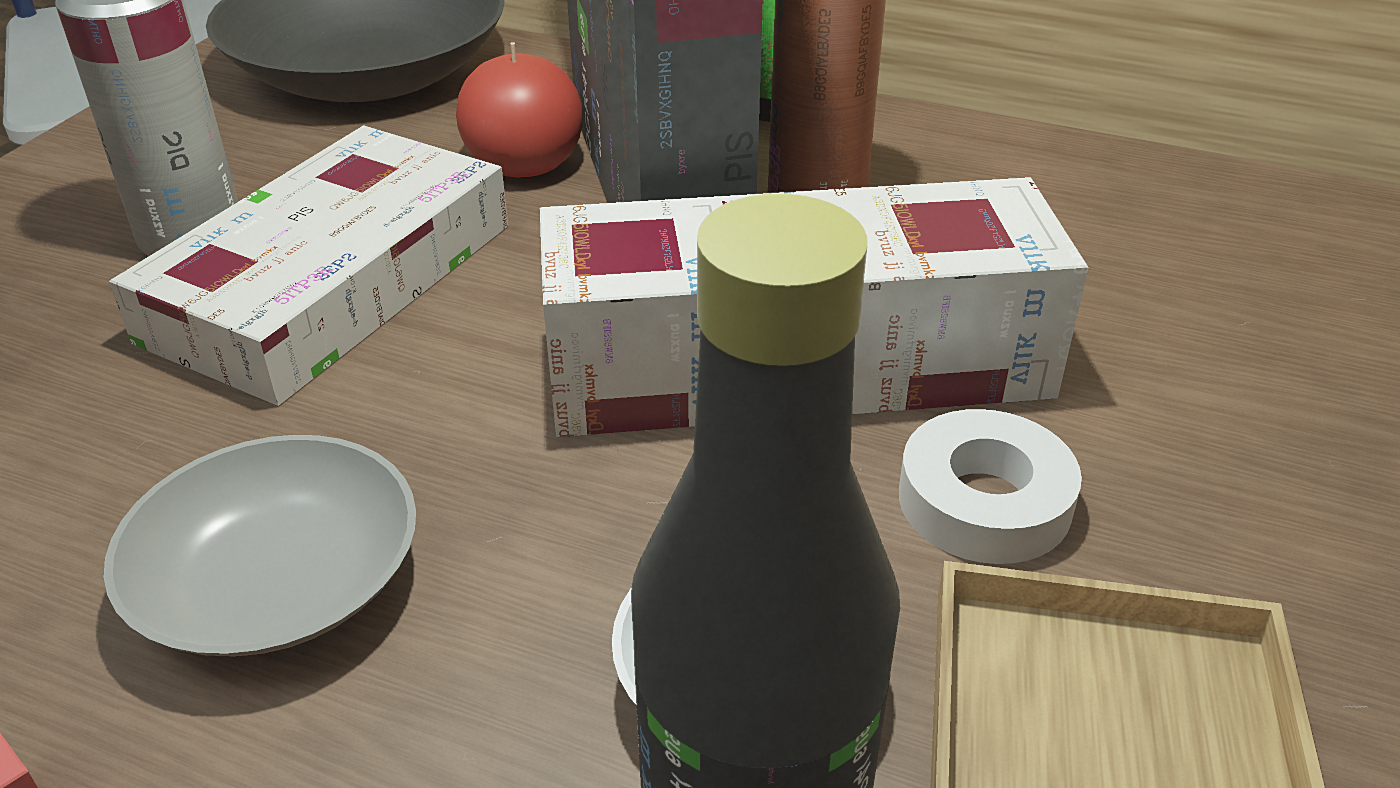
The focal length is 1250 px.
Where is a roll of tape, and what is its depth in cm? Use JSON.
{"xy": [978, 513], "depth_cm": 46.6}
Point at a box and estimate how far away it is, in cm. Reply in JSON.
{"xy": [311, 261], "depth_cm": 56.6}
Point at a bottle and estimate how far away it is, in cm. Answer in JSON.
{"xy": [768, 525], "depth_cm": 24.2}
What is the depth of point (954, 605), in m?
0.452
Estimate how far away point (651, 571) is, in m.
0.267
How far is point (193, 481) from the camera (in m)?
0.480
